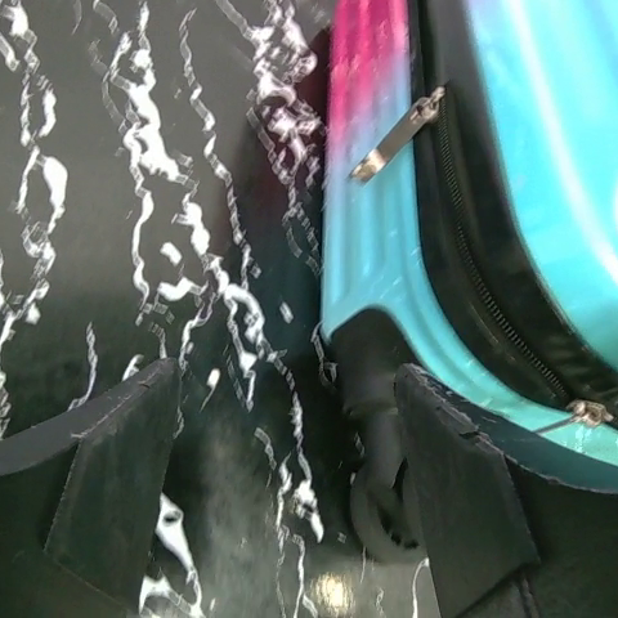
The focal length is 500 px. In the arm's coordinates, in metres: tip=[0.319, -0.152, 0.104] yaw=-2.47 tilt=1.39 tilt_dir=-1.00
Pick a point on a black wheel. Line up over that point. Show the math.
Black wheel: at (380, 522)
Spot straight below the gripper: (187, 446)
Gap right in the image ≈ 0.093 m
Gap up in the image ≈ -0.028 m
Image right, in the arm's axes = (cos(yaw), sin(yaw)) = (cos(-2.47), sin(-2.47)) = (-0.783, -0.622)
Image up, in the arm's axes = (-sin(yaw), cos(yaw)) = (0.622, -0.783)
Move = gap right * image right + gap up * image up = 0.093 * (-0.783, -0.622) + (-0.028) * (0.622, -0.783) = (-0.090, -0.036) m
New position = tip + move = (0.319, -0.152) + (-0.090, -0.036) = (0.229, -0.188) m
Length of the move = sqrt((-0.090)^2 + (-0.036)^2) = 0.097 m
Lined up to begin with (within 0.02 m)? 0.097 >= 0.02, so no
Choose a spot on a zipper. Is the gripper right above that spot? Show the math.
Zipper: at (424, 112)
Spot straight below the gripper: (187, 446)
Gap right in the image ≈ 0.049 m
Gap up in the image ≈ 0.119 m
Image right, in the arm's axes = (cos(yaw), sin(yaw)) = (cos(-2.47), sin(-2.47)) = (-0.783, -0.622)
Image up, in the arm's axes = (-sin(yaw), cos(yaw)) = (0.622, -0.783)
Move = gap right * image right + gap up * image up = 0.049 * (-0.783, -0.622) + 0.119 * (0.622, -0.783) = (0.036, -0.124) m
New position = tip + move = (0.319, -0.152) + (0.036, -0.124) = (0.355, -0.276) m
Length of the move = sqrt(0.036^2 + (-0.124)^2) = 0.129 m
Lined up (within 0.02 m)? 0.129 >= 0.02, so no
